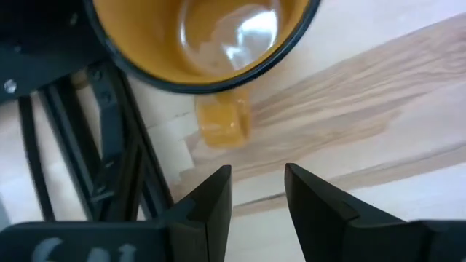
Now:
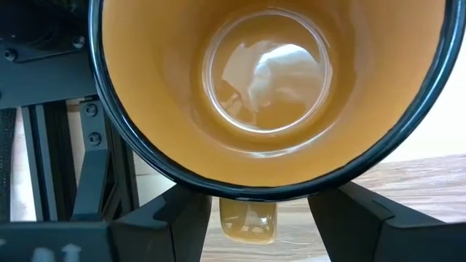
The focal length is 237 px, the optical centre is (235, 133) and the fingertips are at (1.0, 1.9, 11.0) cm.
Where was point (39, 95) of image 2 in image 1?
[48, 74]
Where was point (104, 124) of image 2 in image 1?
[111, 83]
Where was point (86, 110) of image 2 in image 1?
[92, 75]
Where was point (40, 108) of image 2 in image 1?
[53, 89]
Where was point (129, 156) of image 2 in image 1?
[136, 111]
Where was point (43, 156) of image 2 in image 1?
[67, 129]
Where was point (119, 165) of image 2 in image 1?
[130, 117]
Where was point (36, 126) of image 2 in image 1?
[53, 104]
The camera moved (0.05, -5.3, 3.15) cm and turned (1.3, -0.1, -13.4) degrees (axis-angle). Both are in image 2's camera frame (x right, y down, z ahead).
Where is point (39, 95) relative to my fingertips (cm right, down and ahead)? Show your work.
In image 1: (48, 74)
Lens distortion: small
Corrected for the turn = (48, 74) rotated by (-1.3, 0.1, 13.4) degrees = (68, 38)
Parallax in y = 38 - 95 = -57 px
Pixels from centre = 38 - 133 = -95 px
Depth = (focal length · move down - pixels from centre · move ahead) / parallax = (237 · (-5.3) - (-95) · 3.15) / (-57) = (-1256.1 - (-299.25)) / (-57) = -956.85 / (-57) = 16.8 cm
Right of the camera ≈ -14.1 cm
Down from the camera ≈ -2.7 cm
Offset = (right, down, depth) - fingertips = (-14.1, -2.7, 16.8) - (1.0, 1.9, 11.0) = (-15.1, -4.6, 5.8) cm
Between the fingers? no
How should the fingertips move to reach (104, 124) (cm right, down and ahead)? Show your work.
In image 1: (111, 83)
Lens distortion: small
Corrected for the turn = (111, 83) rotated by (-1.3, 0.1, 13.4) degrees = (126, 61)
Parallax in y = 61 - 124 = -63 px
Pixels from centre = 61 - 133 = -72 px
Depth = (focal length · move down - pixels from centre · move ahead) / parallax = (237 · (-5.3) - (-72) · 3.15) / (-63) = (-1256.1 - (-226.8)) / (-63) = -1029.3 / (-63) = 16.3 cm
Right of the camera = (x - centre x) · depth / focal length = (104 - 235) · 16.3 / 237 = -9.0 cm
Down from the camera = (y - centre y) · depth / focal length = (124 - 133) · 16.3 / 237 = -0.6 cm
Offset = (right, down, depth) - fingertips = (-9.0, -0.6, 16.3) - (1.0, 1.9, 11.0) = (-10.0, -2.5, 5.3) cm
Between the fingers? no
